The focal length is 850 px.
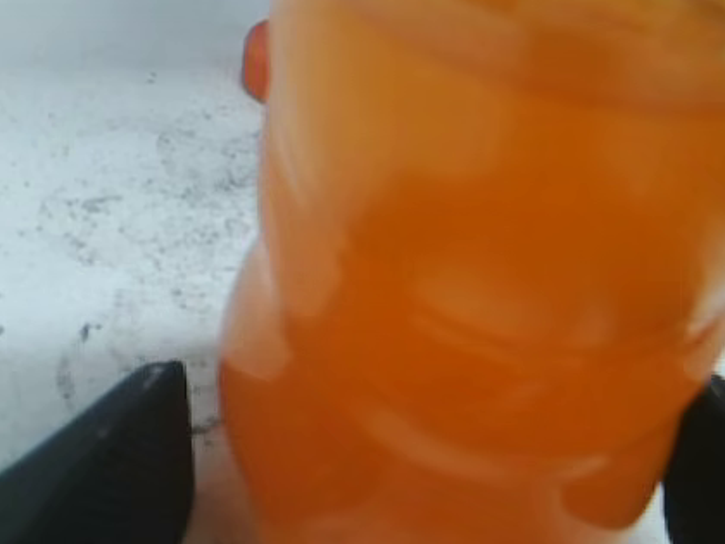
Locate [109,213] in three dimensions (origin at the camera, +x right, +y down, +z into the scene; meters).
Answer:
(-0.051, -0.012, 0.174)

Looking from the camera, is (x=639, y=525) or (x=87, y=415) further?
(x=639, y=525)

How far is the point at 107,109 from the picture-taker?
7.93 inches

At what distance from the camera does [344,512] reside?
109 millimetres

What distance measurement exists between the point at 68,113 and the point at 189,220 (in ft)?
0.153

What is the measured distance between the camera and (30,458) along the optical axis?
0.095 m

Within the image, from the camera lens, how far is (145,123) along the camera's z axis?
200 millimetres

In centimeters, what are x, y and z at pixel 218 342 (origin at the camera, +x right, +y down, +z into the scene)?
(-2.5, 1.2, 15.0)

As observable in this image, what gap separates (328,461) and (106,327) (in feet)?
0.198

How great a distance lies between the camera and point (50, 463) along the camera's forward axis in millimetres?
94

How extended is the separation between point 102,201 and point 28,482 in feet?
0.314

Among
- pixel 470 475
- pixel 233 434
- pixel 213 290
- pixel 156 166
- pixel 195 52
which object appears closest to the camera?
pixel 470 475

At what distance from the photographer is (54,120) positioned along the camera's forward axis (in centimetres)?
19.6

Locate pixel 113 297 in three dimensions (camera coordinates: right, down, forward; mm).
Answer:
(-45, 4, 157)

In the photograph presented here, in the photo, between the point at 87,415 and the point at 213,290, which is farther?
the point at 213,290

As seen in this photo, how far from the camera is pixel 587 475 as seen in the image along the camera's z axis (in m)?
0.107

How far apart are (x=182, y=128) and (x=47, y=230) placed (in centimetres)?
4.5

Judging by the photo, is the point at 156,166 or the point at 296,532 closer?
the point at 296,532

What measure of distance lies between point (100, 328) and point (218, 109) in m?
0.076

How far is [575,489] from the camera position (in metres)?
0.107

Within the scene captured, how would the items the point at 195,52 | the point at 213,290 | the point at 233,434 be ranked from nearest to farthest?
the point at 233,434, the point at 213,290, the point at 195,52

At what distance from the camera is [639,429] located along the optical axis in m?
0.109
